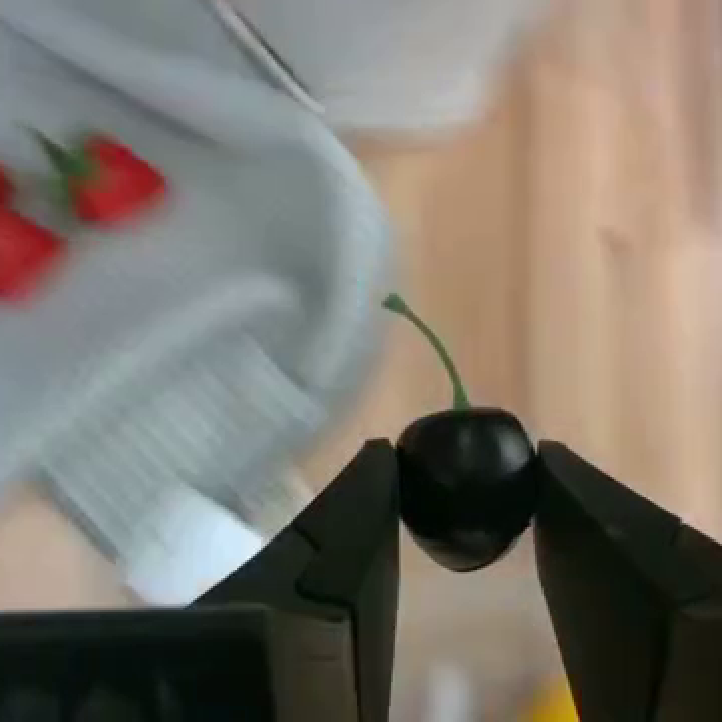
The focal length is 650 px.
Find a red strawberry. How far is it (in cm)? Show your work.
Pixel: (115, 187)
Endpoints: (89, 134), (129, 217)
Size in the image = √((129 - 89)² + (217 - 134)²) = 92 px
Physical size ≈ 3.1 cm
Depth = focal length × physical size / size in the image = 650 × 3.1 / 92 = 21.9 cm
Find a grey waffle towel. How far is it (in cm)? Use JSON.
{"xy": [143, 388], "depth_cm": 22.1}
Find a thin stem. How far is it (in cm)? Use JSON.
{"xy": [392, 303], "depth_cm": 25.3}
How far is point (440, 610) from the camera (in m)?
0.234
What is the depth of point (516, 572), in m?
0.246
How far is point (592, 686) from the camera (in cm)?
7.8
